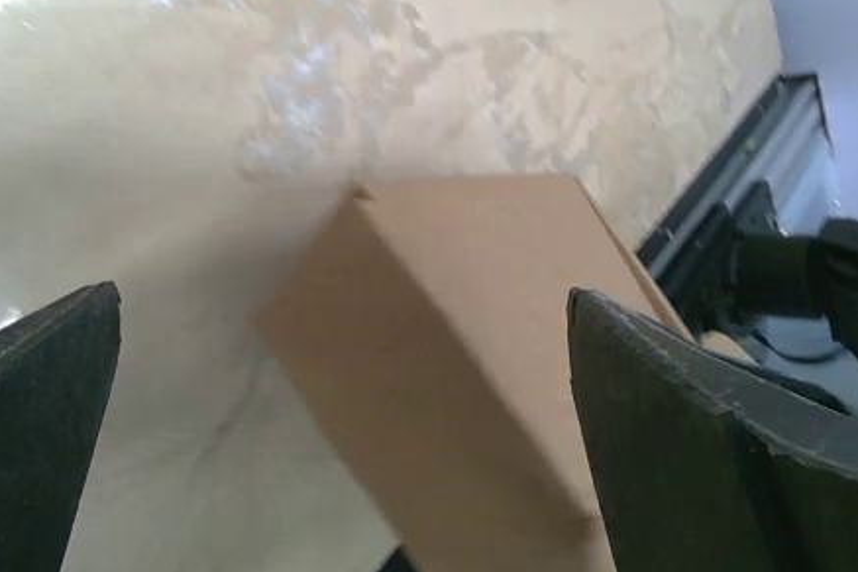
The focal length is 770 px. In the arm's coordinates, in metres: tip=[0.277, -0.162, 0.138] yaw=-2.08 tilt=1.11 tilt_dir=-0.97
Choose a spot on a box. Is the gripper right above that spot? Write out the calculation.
Box: at (415, 327)
Where the gripper would land: (79, 279)
Gap right in the image ~ 0.032 m
Gap up in the image ~ -0.008 m
Image right, in the arm's axes = (cos(yaw), sin(yaw)) = (cos(-2.08), sin(-2.08)) = (-0.487, -0.873)
Image up, in the arm's axes = (-sin(yaw), cos(yaw)) = (0.873, -0.487)
Move = gap right * image right + gap up * image up = 0.032 * (-0.487, -0.873) + (-0.008) * (0.873, -0.487) = (-0.023, -0.024) m
Target = tip + move = (0.277, -0.162) + (-0.023, -0.024) = (0.254, -0.186) m
Distance to move = sqrt((-0.023)**2 + (-0.024)**2) = 0.033 m
Lined up (within 0.02 m)? 0.033 >= 0.02, so no
